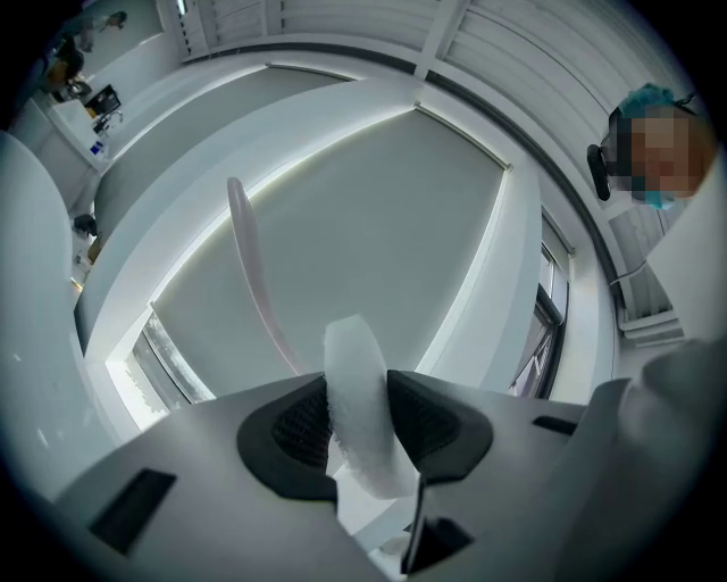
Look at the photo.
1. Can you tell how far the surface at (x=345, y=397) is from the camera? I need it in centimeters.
9.3 centimeters or so.
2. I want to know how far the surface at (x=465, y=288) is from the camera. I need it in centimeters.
It's 57.5 centimeters away.
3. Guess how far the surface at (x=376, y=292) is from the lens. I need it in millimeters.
Approximately 520 millimeters.
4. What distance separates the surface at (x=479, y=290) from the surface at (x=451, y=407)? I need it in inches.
It comes to 22.6 inches.
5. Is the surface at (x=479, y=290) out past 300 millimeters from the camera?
Yes.
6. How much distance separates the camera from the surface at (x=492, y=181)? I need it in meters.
Roughly 0.835 meters from the viewpoint.
